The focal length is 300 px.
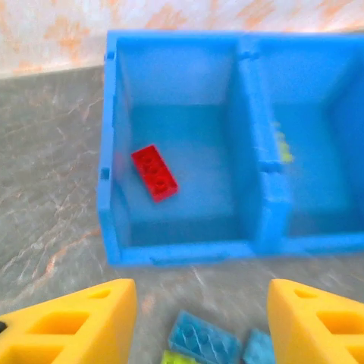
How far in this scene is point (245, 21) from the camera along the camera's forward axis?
0.473m

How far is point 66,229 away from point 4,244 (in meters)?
0.066

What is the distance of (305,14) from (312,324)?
555 mm

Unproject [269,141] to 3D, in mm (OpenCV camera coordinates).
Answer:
(81, -38, 273)

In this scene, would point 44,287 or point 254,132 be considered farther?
point 44,287

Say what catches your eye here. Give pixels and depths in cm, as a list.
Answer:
- blue tray (186,250): 28.6 cm
- red brick (154,173): 35.5 cm

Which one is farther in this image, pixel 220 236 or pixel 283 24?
pixel 283 24

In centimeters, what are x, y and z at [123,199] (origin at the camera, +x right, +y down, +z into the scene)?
(-5.9, 1.7, 30.7)

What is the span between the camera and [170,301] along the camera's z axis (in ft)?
1.045

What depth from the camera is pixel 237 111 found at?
336 millimetres

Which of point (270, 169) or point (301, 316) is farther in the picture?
point (270, 169)

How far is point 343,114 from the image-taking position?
0.381 m

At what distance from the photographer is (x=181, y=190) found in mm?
368

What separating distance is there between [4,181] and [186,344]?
28.2cm

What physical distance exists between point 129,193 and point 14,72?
264 millimetres

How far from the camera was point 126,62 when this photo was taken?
13.60 inches

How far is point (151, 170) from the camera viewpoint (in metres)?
0.355

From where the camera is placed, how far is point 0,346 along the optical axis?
0.191 feet
